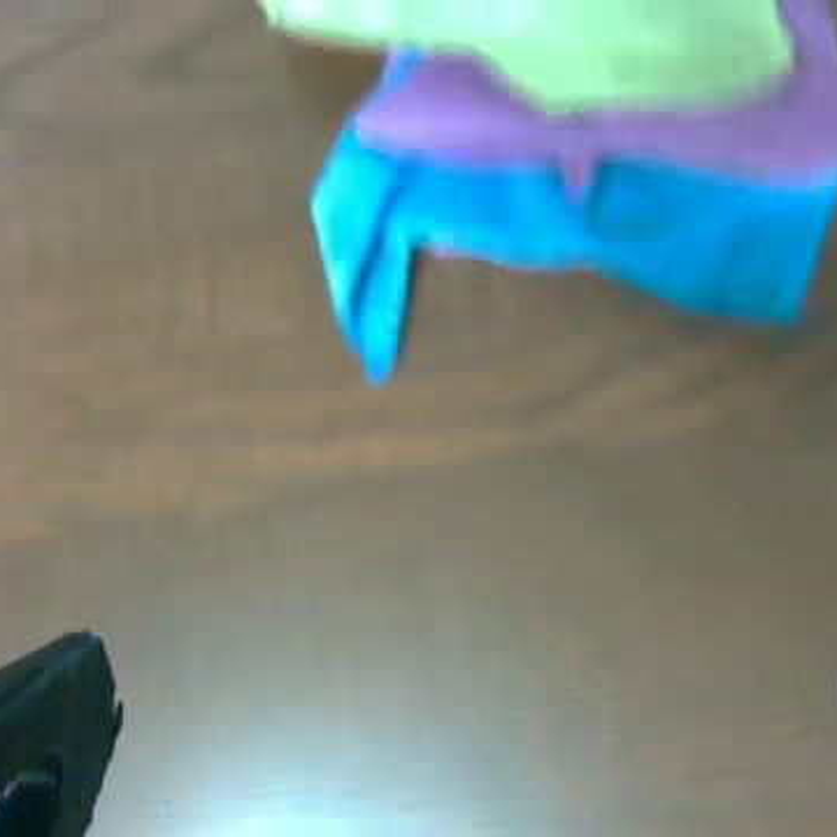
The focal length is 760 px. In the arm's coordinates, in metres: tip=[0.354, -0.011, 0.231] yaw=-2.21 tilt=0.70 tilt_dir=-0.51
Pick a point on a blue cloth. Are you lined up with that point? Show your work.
Blue cloth: pixel (707, 240)
Where the gripper would land if lowered straight down: (525, 641)
Offset right in the picture ≈ 0.085 m
Offset up in the picture ≈ 0.174 m
Picture right, in the arm's axes = (cos(yaw), sin(yaw)) = (cos(-2.21), sin(-2.21)) = (-0.597, -0.803)
Picture up, in the arm's axes = (-sin(yaw), cos(yaw)) = (0.803, -0.597)
Move = offset right · picture right + offset up · picture up = 0.085 · (-0.597, -0.803) + 0.174 · (0.803, -0.597) = (0.089, -0.172) m
New position = tip + move = (0.354, -0.011) + (0.089, -0.172) = (0.443, -0.183) m
Length of the move = √(0.089² + (-0.172)²) = 0.194 m
Lined up (within 0.02 m)? 0.194 ≥ 0.02, so no
